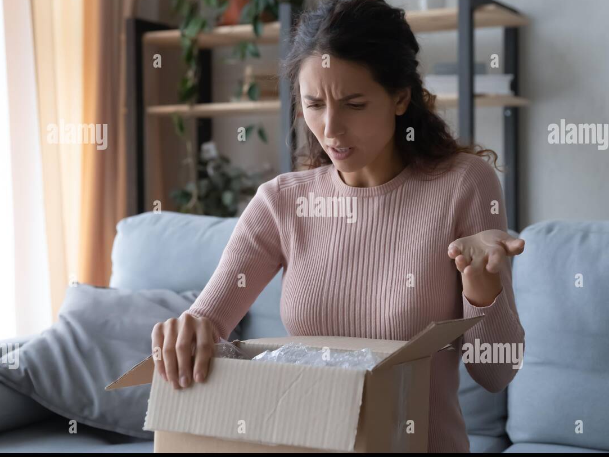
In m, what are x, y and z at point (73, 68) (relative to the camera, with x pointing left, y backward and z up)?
(0.81, -2.72, 0.56)

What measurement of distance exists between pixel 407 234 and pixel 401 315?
146 millimetres

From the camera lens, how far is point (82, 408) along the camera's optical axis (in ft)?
5.35

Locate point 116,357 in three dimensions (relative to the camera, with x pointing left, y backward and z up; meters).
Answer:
(0.41, -1.68, -0.28)

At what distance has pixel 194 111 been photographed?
2.95 m

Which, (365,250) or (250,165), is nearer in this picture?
(365,250)

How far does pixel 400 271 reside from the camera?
114cm

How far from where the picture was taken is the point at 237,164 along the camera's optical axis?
10.5 ft

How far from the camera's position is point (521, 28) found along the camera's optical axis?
2.67 metres

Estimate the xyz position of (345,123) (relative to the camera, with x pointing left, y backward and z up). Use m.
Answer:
(-0.06, -1.12, 0.15)

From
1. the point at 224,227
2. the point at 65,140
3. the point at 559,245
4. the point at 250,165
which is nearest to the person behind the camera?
the point at 559,245

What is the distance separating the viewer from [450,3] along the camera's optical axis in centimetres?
278

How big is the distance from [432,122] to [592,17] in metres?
1.59

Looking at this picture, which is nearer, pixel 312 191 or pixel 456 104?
pixel 312 191

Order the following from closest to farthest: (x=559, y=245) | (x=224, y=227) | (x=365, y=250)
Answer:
(x=365, y=250), (x=559, y=245), (x=224, y=227)

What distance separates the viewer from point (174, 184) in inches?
131

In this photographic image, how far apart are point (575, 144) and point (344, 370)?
2214 millimetres

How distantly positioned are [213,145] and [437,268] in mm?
2052

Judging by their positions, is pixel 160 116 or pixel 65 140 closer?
pixel 65 140

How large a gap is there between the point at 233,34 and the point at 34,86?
0.74 meters

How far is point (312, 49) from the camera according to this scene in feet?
3.87

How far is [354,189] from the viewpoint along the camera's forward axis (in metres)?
1.25

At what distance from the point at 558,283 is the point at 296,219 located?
0.64m
